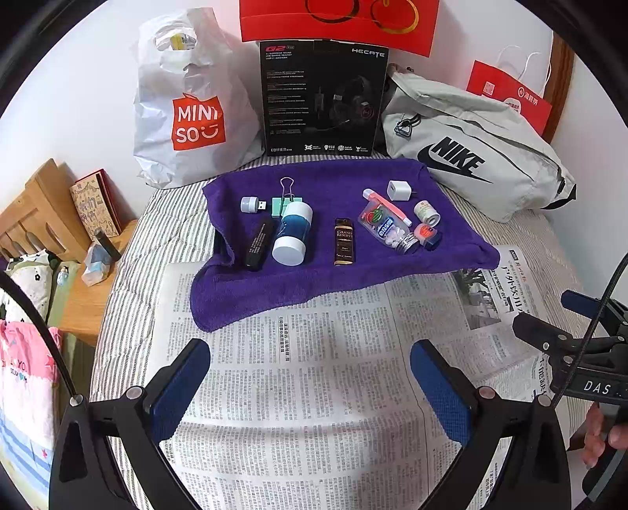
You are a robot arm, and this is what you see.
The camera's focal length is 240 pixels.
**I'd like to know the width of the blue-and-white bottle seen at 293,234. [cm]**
It's about 3 centimetres across.

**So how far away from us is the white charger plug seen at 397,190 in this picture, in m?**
It's roughly 0.33 metres from the lens.

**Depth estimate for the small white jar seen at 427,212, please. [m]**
About 0.30 metres.

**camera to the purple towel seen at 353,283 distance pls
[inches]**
The depth is 10 inches.

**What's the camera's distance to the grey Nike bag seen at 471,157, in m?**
Maybe 0.30 metres.

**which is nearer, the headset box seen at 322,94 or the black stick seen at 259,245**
The black stick.

